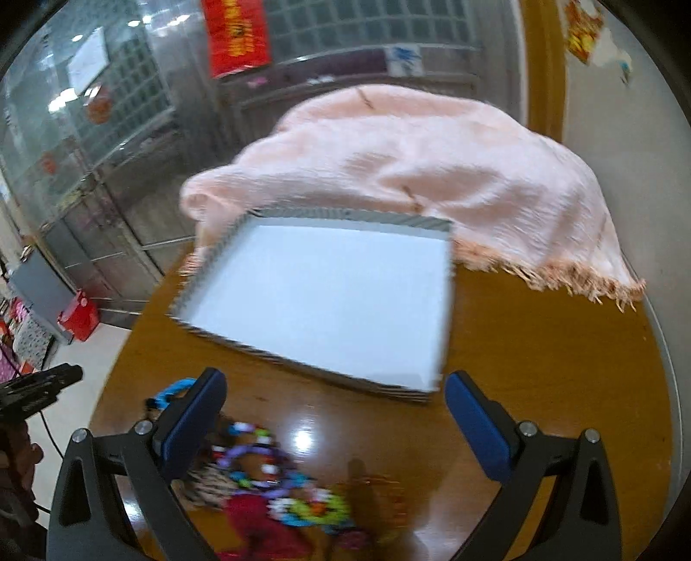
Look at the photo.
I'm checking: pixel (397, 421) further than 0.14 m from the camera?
yes
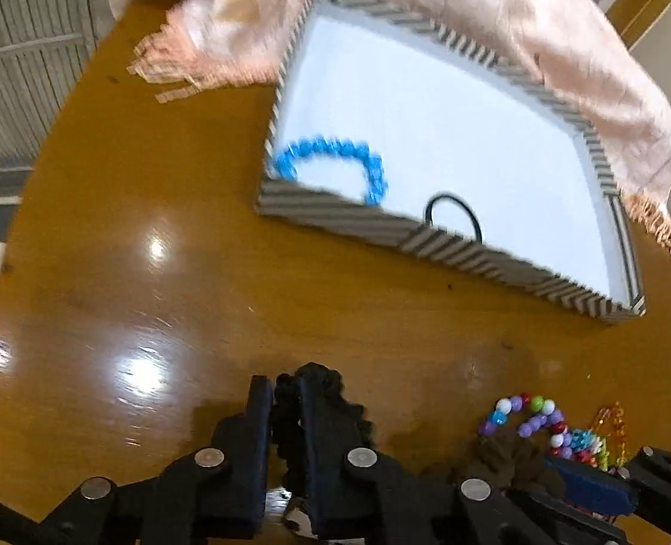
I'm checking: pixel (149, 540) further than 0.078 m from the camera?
no
